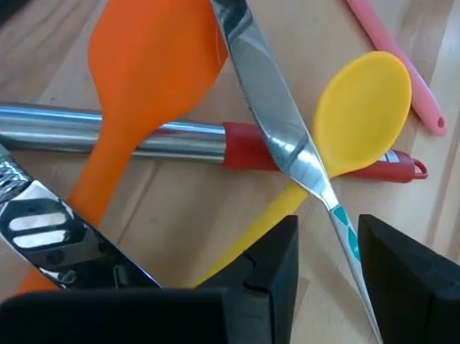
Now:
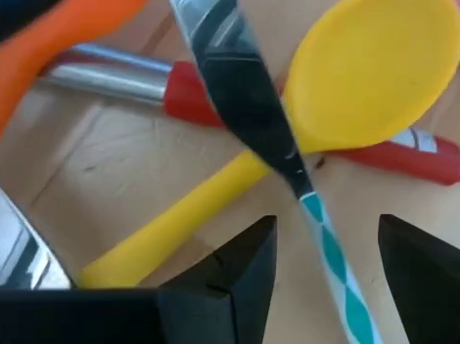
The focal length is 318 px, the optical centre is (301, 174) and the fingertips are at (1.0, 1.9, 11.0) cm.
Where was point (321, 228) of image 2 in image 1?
[347, 229]
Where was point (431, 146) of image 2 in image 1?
[395, 158]
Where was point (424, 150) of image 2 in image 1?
[392, 161]
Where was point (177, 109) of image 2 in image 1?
[235, 160]
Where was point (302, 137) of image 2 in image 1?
[327, 166]
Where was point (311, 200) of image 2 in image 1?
[339, 210]
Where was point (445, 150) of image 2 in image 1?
[403, 159]
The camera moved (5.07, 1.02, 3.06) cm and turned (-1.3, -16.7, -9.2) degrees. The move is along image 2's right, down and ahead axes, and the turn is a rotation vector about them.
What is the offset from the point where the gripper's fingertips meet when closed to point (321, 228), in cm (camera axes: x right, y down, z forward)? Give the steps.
Match in image 1: (347, 229)
Lens distortion: small
Corrected for the turn = (347, 229) rotated by (1.3, 16.7, 9.2) degrees = (438, 241)
Parallax in x = 438 - 321 = 117 px
Pixels from centre = 438 - 301 = 137 px
Depth = (focal length * move right - pixels from centre * move ahead) / parallax = (318 * 5.07 - 137 * 3.06) / 117 = (1612.26 - 419.22) / 117 = 1193.04 / 117 = 10.2 cm
Right of the camera = (x - centre x) * depth / focal length = (321 - 301) * 10.2 / 318 = 0.6 cm
Down from the camera = (y - centre y) * depth / focal length = (228 - 174) * 10.2 / 318 = 1.7 cm
Offset = (right, down, depth) - fingertips = (0.6, 1.7, 10.2) - (1.0, 1.9, 11.0) = (-0.4, -0.2, -0.8) cm
Between the fingers? yes
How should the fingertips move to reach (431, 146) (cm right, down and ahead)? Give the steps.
Match in image 1: (395, 158)
Lens distortion: small
Corrected for the turn = (395, 158) rotated by (1.3, 16.7, 9.2) degrees = (511, 174)
Parallax in x = 511 - 431 = 80 px
Pixels from centre = 511 - 301 = 210 px
Depth = (focal length * move right - pixels from centre * move ahead) / parallax = (318 * 5.07 - 210 * 3.06) / 80 = (1612.26 - 642.6) / 80 = 969.66 / 80 = 12.1 cm
Right of the camera = (x - centre x) * depth / focal length = (431 - 301) * 12.1 / 318 = 4.9 cm
Down from the camera = (y - centre y) * depth / focal length = (146 - 174) * 12.1 / 318 = -1.1 cm
Offset = (right, down, depth) - fingertips = (4.9, -1.1, 12.1) - (1.0, 1.9, 11.0) = (3.9, -3.0, 1.1) cm
Between the fingers? no
